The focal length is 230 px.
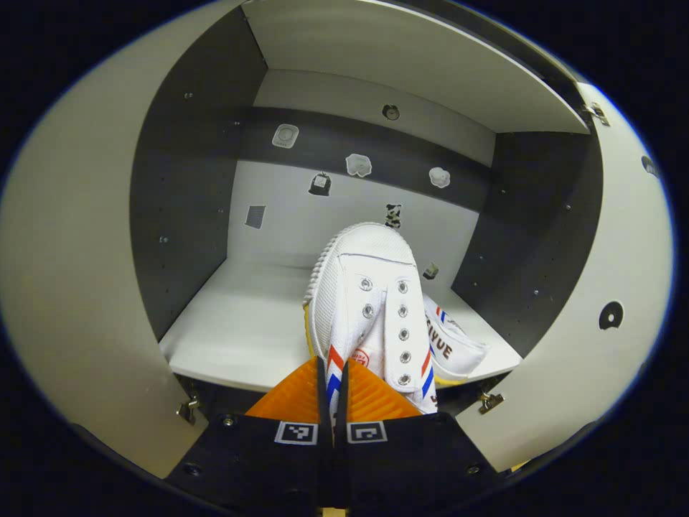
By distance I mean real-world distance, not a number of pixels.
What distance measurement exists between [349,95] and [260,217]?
237mm

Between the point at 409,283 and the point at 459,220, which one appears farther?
the point at 459,220

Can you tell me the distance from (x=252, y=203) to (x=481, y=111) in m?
0.413

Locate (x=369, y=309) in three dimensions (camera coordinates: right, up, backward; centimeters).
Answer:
(1.7, -3.8, -14.7)

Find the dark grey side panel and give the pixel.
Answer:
[532,244]

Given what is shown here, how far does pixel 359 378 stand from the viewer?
10.8 cm

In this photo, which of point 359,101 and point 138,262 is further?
point 359,101

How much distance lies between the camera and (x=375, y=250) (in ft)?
0.538

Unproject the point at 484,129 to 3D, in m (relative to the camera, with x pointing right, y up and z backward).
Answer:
(0.252, 0.258, -0.289)

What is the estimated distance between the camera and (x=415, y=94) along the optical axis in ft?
0.817

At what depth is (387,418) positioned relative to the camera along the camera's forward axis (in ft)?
0.237

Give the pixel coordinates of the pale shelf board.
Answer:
[238, 330]

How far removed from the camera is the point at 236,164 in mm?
269

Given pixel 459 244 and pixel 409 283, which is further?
pixel 459 244

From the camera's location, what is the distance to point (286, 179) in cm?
28.3

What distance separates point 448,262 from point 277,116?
0.403 m

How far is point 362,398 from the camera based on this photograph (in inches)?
3.50

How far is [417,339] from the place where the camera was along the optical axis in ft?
0.477

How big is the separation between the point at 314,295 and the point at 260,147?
240 mm
